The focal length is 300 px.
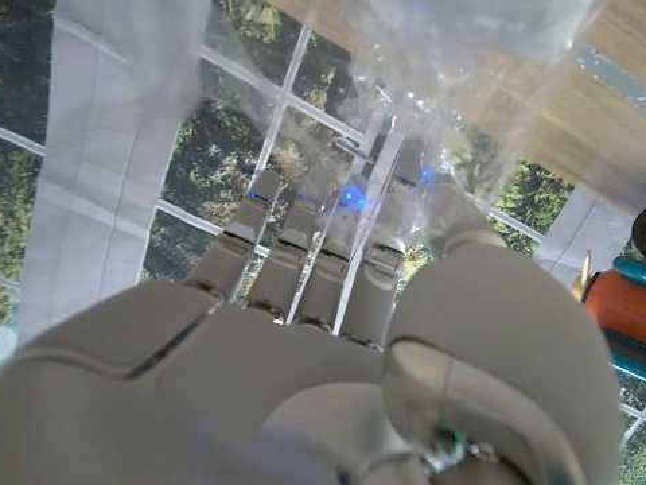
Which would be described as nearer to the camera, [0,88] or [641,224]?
[641,224]

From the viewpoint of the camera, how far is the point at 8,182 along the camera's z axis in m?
0.464

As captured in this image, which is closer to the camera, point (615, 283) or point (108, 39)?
point (615, 283)

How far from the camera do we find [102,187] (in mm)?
458

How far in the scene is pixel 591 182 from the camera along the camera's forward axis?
36.4cm

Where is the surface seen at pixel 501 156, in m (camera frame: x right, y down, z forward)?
(0.258, -0.114, 0.409)

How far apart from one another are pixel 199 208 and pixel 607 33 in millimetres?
452

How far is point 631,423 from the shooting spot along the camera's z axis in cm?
54.2

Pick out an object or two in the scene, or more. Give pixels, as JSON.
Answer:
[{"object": "crinkled clear plastic wrap", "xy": [458, 81]}]

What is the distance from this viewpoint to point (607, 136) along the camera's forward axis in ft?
0.728

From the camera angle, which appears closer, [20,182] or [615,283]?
[615,283]

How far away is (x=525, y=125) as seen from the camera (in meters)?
0.299

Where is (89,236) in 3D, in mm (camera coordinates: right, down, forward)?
(-338, -7, 478)

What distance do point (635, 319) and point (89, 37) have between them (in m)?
0.688

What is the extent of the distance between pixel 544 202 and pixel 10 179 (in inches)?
30.44

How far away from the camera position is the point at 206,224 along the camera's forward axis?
46.3 centimetres

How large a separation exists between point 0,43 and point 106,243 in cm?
23.9

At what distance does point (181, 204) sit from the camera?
1.498ft
